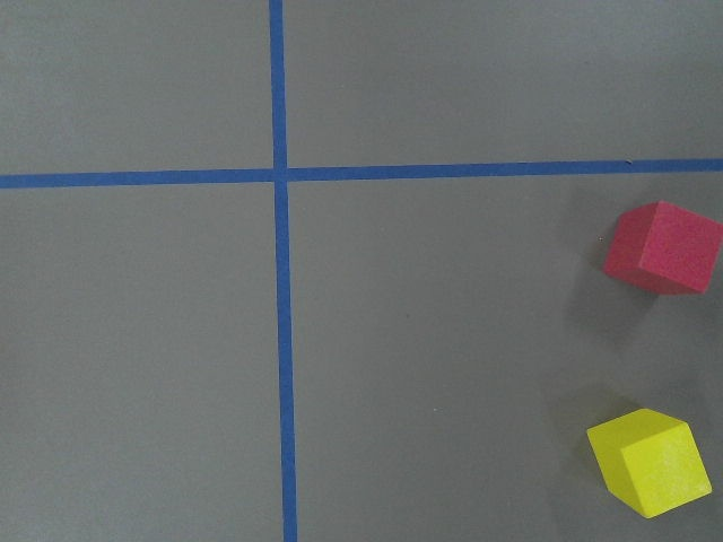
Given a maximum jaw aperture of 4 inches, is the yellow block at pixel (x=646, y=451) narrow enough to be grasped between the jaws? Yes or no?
yes
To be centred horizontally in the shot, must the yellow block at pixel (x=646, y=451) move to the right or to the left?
left
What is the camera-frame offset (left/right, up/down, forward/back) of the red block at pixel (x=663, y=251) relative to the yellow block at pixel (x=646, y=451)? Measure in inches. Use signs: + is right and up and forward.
(0.6, 5.2, 0.3)
